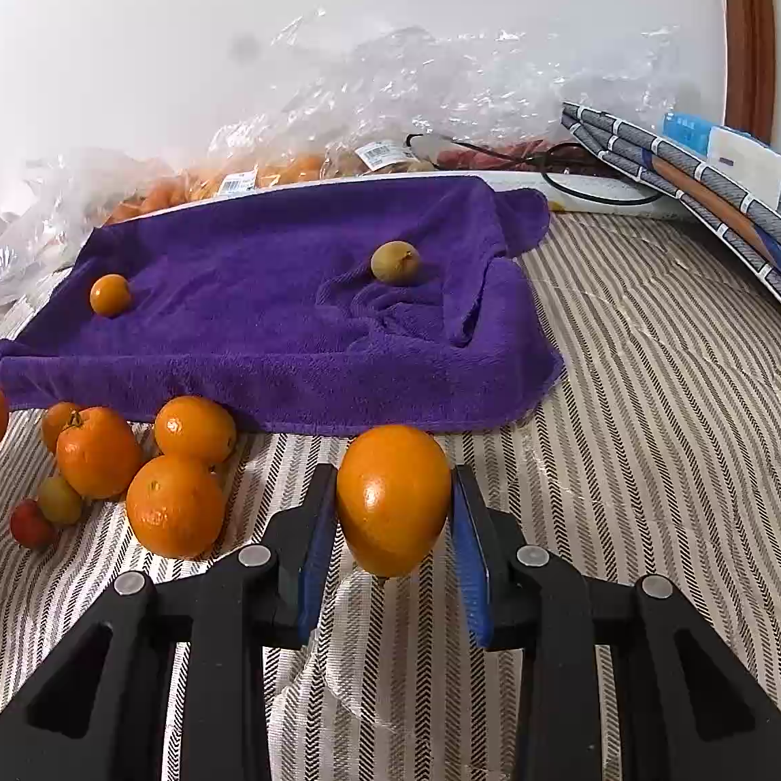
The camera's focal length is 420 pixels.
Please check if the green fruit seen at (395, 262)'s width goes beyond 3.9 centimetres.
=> no
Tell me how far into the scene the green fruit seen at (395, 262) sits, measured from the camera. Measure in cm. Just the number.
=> 22.9
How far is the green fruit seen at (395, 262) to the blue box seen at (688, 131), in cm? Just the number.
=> 33.9
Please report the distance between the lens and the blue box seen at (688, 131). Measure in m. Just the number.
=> 0.283
